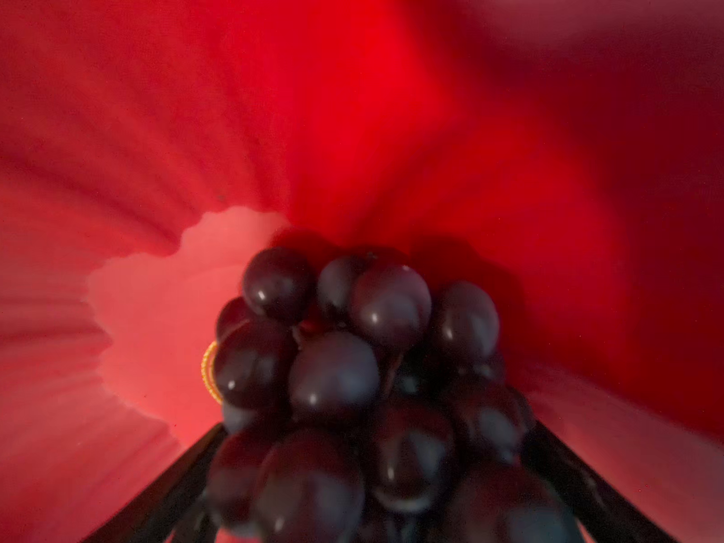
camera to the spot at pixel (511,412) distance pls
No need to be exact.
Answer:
7 cm
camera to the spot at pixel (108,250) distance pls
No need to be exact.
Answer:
9 cm
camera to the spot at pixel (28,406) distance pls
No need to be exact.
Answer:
10 cm
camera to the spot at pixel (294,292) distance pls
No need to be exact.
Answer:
8 cm
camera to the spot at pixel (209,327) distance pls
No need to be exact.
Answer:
10 cm
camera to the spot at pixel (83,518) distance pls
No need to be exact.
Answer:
12 cm
